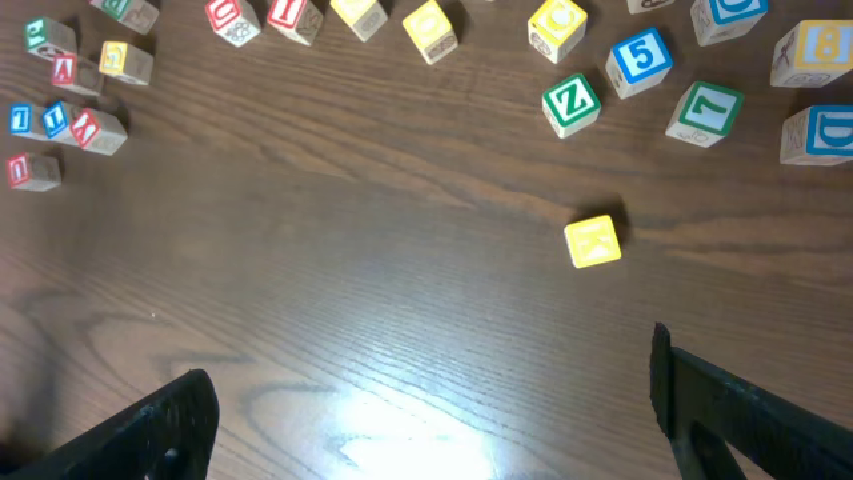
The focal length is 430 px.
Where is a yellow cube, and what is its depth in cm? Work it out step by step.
Location: (591, 234)
Endpoints: (570, 248), (616, 235)
Size in the image = √((616 − 570)² + (248 − 235)²) = 48 px
Real size ≈ 3.1 cm
Depth = focal length × real size ÷ size in the image = 430 × 3.1 ÷ 48 = 27.8 cm
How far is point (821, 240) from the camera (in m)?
0.282
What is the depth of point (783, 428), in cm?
6.2
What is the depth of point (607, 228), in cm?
28.9
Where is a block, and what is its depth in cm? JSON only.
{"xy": [709, 104], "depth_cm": 27.5}
